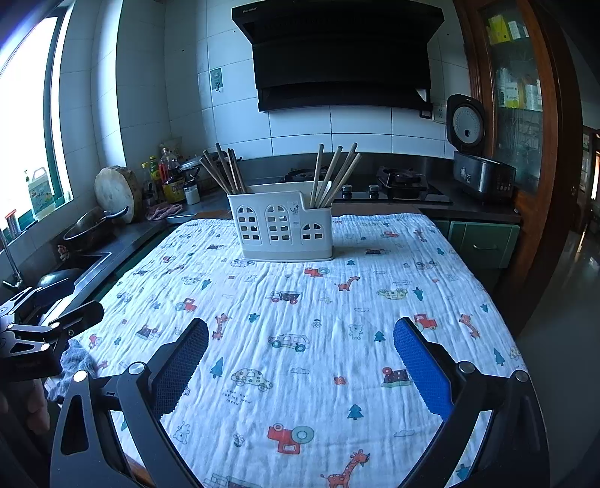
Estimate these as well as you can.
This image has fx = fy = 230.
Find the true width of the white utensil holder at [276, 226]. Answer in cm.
18.7 cm
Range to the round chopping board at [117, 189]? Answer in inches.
30.0 in
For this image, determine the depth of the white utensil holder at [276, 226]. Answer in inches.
16.7 in
